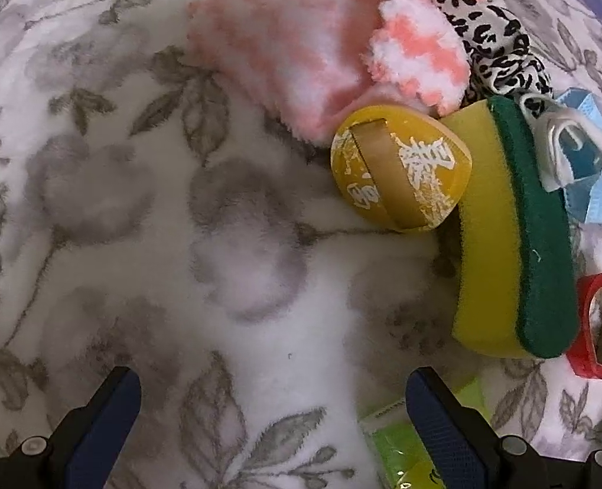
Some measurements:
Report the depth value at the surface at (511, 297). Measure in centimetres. 10.0 centimetres.
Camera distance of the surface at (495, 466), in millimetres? 61 millimetres.
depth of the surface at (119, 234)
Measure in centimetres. 13.1 centimetres.
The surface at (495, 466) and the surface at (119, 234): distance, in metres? 0.145 metres.
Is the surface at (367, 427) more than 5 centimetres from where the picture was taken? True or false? True.
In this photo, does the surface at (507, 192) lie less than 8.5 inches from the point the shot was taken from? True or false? True.
